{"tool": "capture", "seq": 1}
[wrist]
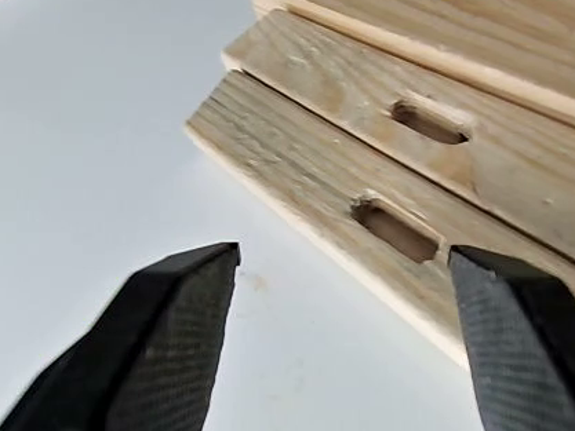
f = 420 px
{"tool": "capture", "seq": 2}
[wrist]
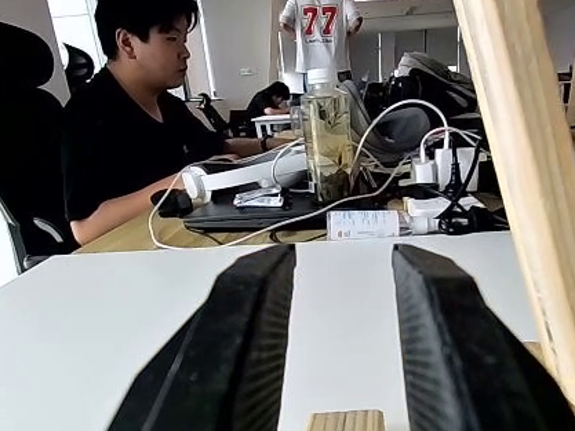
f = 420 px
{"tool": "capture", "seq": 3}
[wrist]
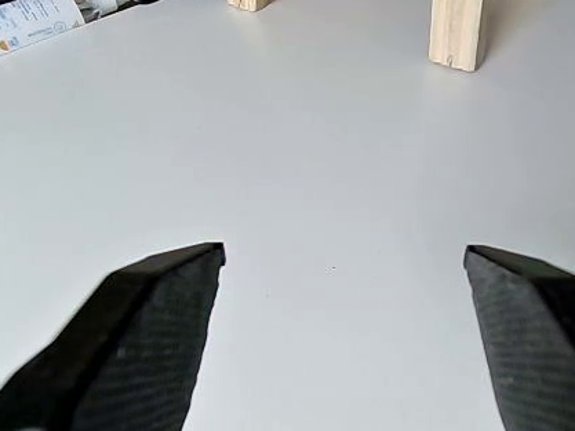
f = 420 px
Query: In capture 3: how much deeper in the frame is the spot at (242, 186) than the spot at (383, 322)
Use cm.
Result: 7.8
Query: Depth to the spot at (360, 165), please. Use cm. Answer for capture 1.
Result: 15.0
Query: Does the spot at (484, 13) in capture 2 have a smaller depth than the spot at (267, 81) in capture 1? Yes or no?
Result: Yes
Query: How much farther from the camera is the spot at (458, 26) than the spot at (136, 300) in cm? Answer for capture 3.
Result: 24.1
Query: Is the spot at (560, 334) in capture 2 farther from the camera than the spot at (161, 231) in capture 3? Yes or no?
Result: No
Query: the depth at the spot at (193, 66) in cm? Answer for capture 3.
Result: 37.8
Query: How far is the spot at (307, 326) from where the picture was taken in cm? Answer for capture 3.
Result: 20.1
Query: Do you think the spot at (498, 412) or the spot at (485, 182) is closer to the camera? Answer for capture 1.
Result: spot at (498, 412)
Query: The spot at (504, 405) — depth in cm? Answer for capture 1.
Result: 6.5
